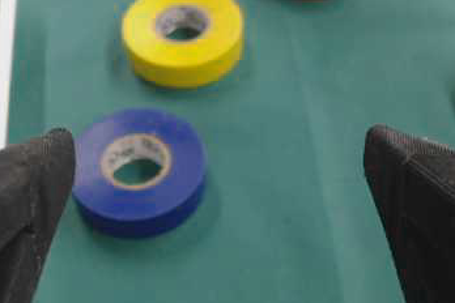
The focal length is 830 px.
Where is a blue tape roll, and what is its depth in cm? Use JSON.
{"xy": [130, 210], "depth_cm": 42.7}
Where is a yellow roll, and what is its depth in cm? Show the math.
Position in the image: (179, 11)
Edge pixels: (123, 35), (242, 35)
Apparent span = 242 - 123 = 119 px
Physical span ≈ 7.3 cm
Distance from the camera = focal length × physical span / apparent span = 830 × 7.3 / 119 = 50.9 cm
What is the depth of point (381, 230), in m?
0.44
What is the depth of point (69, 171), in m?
0.17
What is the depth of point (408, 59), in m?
0.52
